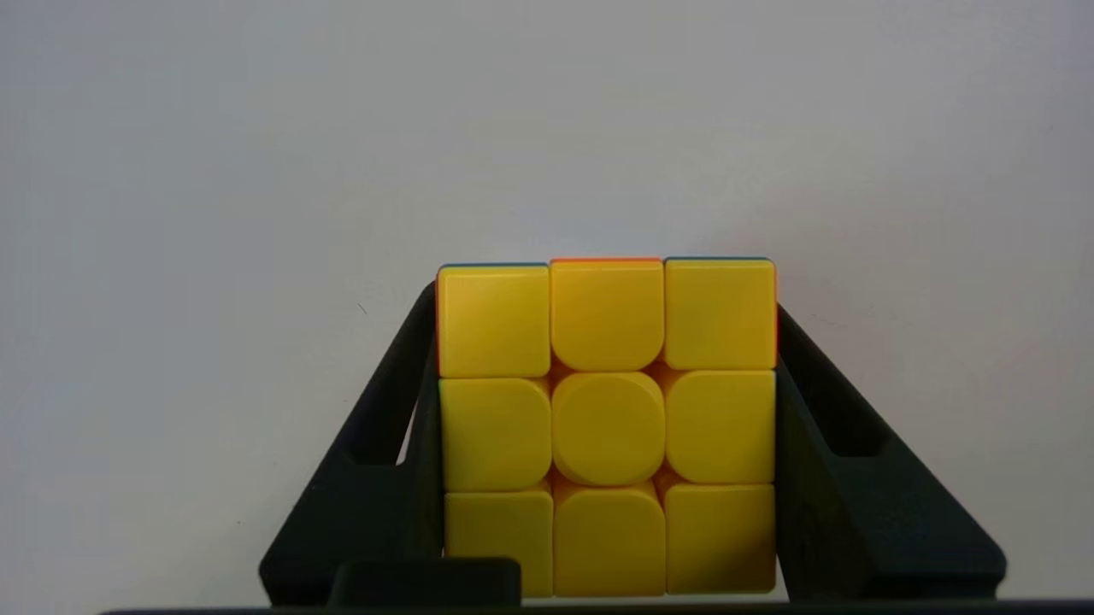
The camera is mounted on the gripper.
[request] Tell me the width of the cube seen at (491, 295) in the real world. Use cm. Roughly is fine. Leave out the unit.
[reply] 2
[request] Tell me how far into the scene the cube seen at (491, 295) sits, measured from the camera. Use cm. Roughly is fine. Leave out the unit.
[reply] 10
